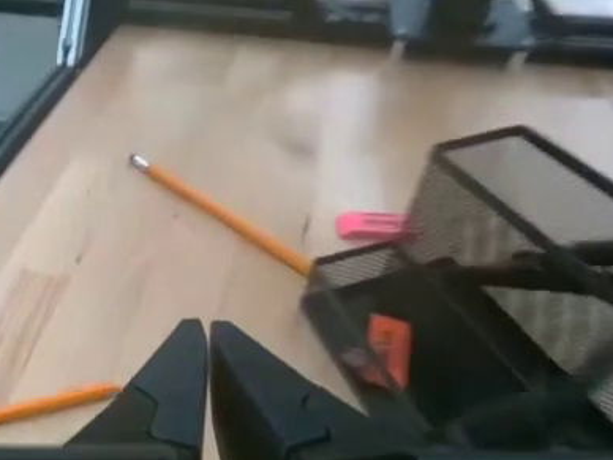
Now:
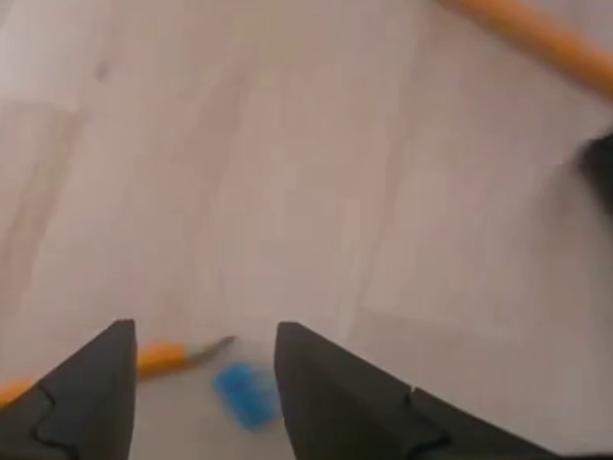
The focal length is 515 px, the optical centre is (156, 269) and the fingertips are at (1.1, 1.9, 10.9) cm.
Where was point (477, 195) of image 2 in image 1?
[256, 317]
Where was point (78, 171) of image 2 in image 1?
[62, 306]
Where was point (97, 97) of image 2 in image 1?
[74, 271]
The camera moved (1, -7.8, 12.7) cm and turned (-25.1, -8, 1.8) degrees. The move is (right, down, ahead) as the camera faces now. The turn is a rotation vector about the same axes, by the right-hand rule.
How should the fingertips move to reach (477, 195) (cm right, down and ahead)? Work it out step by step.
Same point in image 1: (256, 317)
Lens distortion: small
With the camera's turn undone = (256, 317) rotated by (25.1, 8, -1.8) degrees = (341, 76)
Parallax in x = 341 - 477 = -136 px
Pixels from centre = 341 - 156 = 185 px
Depth = (focal length * move right - pixels from centre * move ahead) / parallax = (515 * 1 - 185 * 12.7) / (-136) = (515 - 2349.5) / (-136) = -1834.5 / (-136) = 13.5 cm
Right of the camera = (x - centre x) * depth / focal length = (477 - 156) * 13.5 / 515 = 8.4 cm
Down from the camera = (y - centre y) * depth / focal length = (195 - 269) * 13.5 / 515 = -1.9 cm
Offset = (right, down, depth) - fingertips = (8.4, -1.9, 13.5) - (1.1, 1.9, 10.9) = (7.3, -3.8, 2.6) cm
Would the fingertips close on that exact spot? no
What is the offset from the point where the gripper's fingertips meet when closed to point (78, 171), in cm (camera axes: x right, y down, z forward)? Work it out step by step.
Same point in image 1: (62, 306)
Lens distortion: small
With the camera's turn undone = (62, 306) rotated by (25.1, 8, -1.8) degrees = (130, 74)
Parallax in y = 74 - 171 = -97 px
Pixels from centre = 74 - 269 = -195 px
Depth = (focal length * move down - pixels from centre * move ahead) / parallax = (515 * (-7.8) - (-195) * 12.7) / (-97) = (-4017 - (-2476.5)) / (-97) = -1540.5 / (-97) = 15.9 cm
Right of the camera = (x - centre x) * depth / focal length = (78 - 156) * 15.9 / 515 = -2.4 cm
Down from the camera = (y - centre y) * depth / focal length = (171 - 269) * 15.9 / 515 = -3.0 cm
Offset = (right, down, depth) - fingertips = (-2.4, -3.0, 15.9) - (1.1, 1.9, 10.9) = (-3.5, -4.9, 5.0) cm
Would the fingertips close on that exact spot? no
